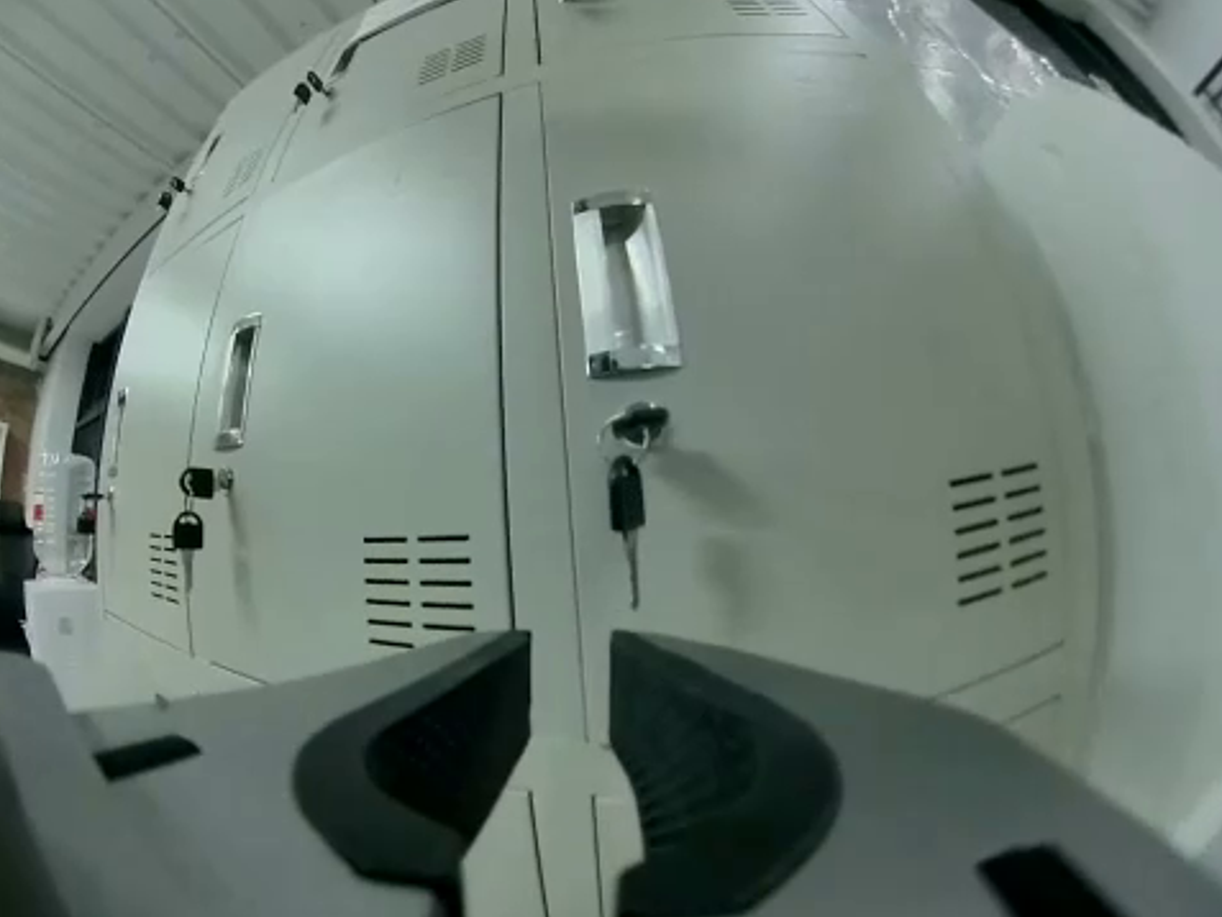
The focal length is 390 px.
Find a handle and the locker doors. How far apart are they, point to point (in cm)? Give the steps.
Handle: at (621, 283), depth ~ 18.4 cm
Locker doors: at (826, 436), depth ~ 15.1 cm
Gap in the image plane ~ 11.6 cm
Depth gap = 18.4 - 15.1 = 3.3 cm
Total distance = sqrt(gap in the image plane**2 + depth gap**2) = sqrt(11.6**2 + 3.3**2) = 12.1 cm
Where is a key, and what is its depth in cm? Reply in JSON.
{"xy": [626, 493], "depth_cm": 15.5}
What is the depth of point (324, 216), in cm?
25.6
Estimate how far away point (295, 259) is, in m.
0.253
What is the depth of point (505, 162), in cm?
22.0
